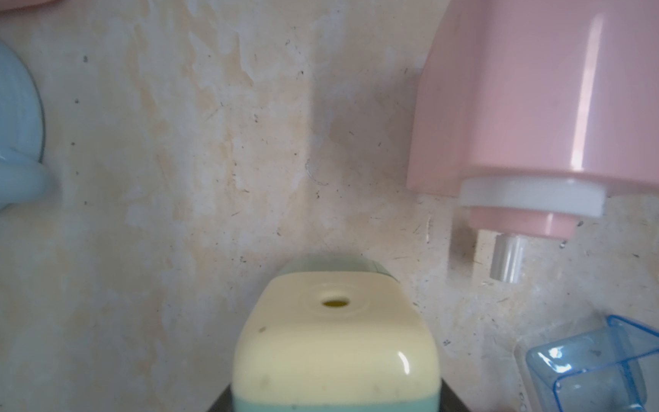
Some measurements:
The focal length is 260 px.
Q: From the camera, how far is the spot at pixel x=81, y=152?
A: ~5.8 inches
Q: In this picture, how far from the camera is the spot at pixel x=417, y=234?
A: ~5.1 inches
Q: I'm trying to tell which is farther from the camera, the spot at pixel x=83, y=353 or the spot at pixel x=588, y=343.
A: The spot at pixel x=83, y=353
Q: is the spot at pixel x=173, y=240 closer than 10 inches to the camera
A: Yes
Q: need distance the spot at pixel x=173, y=240 to the spot at pixel x=417, y=234
A: ~5.2 inches
Q: what is distance of the spot at pixel x=459, y=247 to the camera
A: ~5.1 inches
Q: What's the camera depth reading for the spot at pixel x=152, y=323?
A: ~5.6 inches
